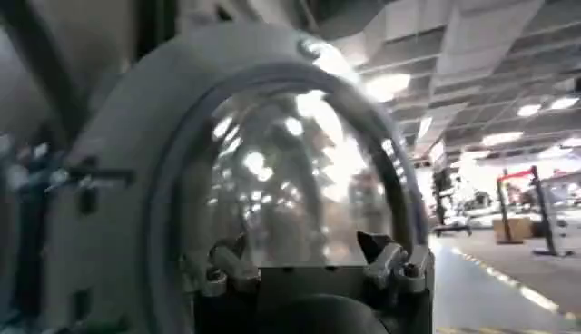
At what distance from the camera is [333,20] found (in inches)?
202.52

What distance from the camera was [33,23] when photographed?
24.6 cm

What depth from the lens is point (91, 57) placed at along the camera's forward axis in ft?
0.952

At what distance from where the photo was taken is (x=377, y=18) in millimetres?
4948

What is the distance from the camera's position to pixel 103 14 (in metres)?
0.311

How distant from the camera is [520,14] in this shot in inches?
176.54

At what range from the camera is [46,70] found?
254 millimetres
